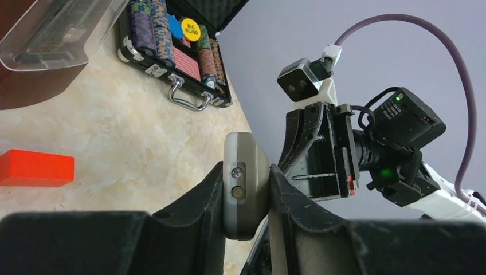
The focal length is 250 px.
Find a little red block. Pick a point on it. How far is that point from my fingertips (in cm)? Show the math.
Where the fingertips would meet: at (247, 169), depth ~ 14.9 cm
Little red block: at (38, 169), depth ~ 21.7 cm
Forward = object depth - fingertip depth = 21.7 - 14.9 = 6.8 cm
Right of the fingertips ~ -18.5 cm
Down from the fingertips ~ 0.9 cm
Straight-line distance = sqrt(forward**2 + right**2 + down**2) = sqrt(6.8**2 + (-18.5)**2 + 0.9**2) = 19.7 cm
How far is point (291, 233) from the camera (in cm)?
6.4
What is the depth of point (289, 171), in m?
0.233
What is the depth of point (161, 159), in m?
0.390
